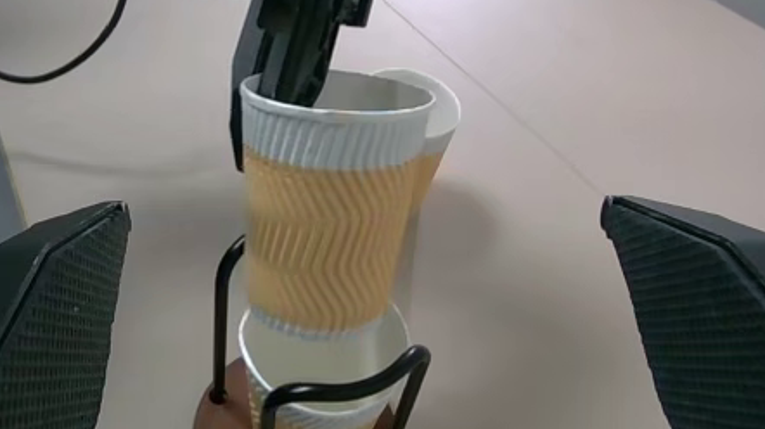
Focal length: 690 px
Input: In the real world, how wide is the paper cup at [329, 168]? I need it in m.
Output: 0.058 m
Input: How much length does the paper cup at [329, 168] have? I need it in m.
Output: 0.103 m
